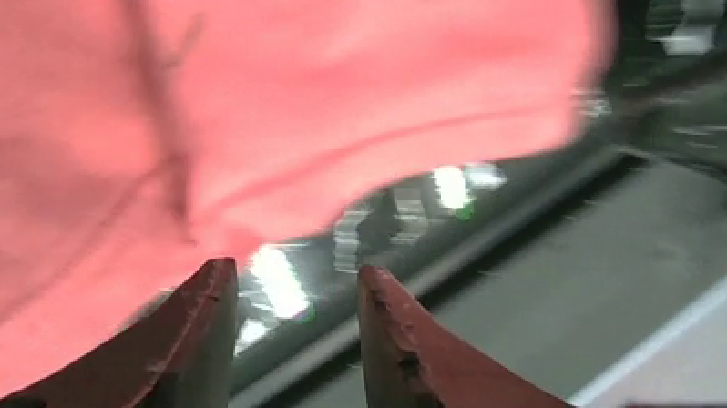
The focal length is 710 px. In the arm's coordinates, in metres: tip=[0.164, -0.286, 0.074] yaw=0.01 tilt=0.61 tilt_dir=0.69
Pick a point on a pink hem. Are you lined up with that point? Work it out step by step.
Pink hem: pixel (245, 214)
Spot straight below the gripper: (206, 175)
Offset right in the image ≈ 0.012 m
Offset up in the image ≈ -0.015 m
Image right, in the arm's axes = (cos(yaw), sin(yaw)) = (cos(0.01), sin(0.01)) = (1.000, 0.010)
Image up, in the arm's axes = (-sin(yaw), cos(yaw)) = (-0.010, 1.000)
Move = offset right × image right + offset up × image up = 0.012 × (1.000, 0.010) + (-0.015) × (-0.010, 1.000) = (0.012, -0.015) m
Target = tip + move = (0.164, -0.286) + (0.012, -0.015) = (0.176, -0.301) m
Length of the move = √(0.012² + (-0.015)²) = 0.019 m
Lined up (within 0.02 m)? 0.019 < 0.02, so yes
